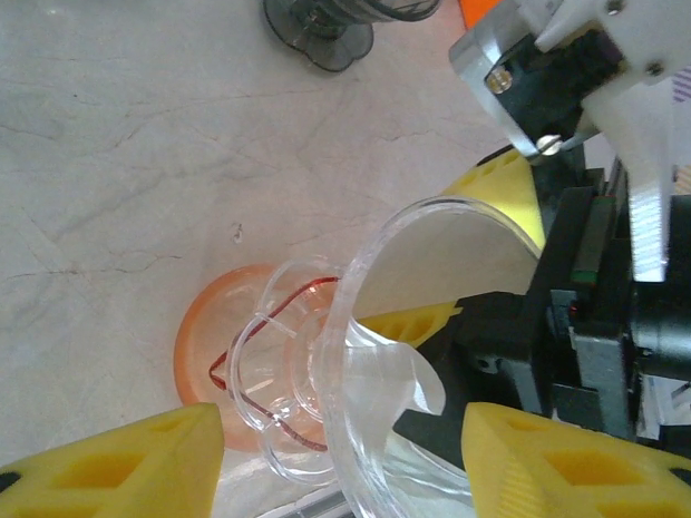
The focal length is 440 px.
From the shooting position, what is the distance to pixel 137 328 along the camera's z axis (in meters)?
0.225

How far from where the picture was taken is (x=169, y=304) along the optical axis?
235 millimetres

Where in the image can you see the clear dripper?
[356, 361]

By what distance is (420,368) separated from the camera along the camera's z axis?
116 mm

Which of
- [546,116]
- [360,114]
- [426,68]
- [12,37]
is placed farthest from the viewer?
[426,68]

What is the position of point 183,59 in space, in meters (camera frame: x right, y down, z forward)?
(-0.097, -0.119, 0.258)

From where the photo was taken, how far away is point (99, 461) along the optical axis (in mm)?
69

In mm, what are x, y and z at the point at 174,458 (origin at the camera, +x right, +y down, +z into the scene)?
(-27, 31, 68)

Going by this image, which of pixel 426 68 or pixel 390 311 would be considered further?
pixel 426 68

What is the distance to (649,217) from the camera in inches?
4.36

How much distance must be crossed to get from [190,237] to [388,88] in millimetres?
206

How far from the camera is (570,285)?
0.111m

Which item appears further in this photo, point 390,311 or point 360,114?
point 360,114

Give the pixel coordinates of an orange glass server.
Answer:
(201,325)

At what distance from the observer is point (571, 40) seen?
9.8cm

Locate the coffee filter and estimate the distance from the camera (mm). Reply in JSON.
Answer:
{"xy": [445, 253], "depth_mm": 146}

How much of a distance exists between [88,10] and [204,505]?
0.848 feet

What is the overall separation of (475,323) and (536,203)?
93 mm

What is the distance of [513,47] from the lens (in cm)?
9.9

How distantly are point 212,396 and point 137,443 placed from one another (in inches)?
7.03
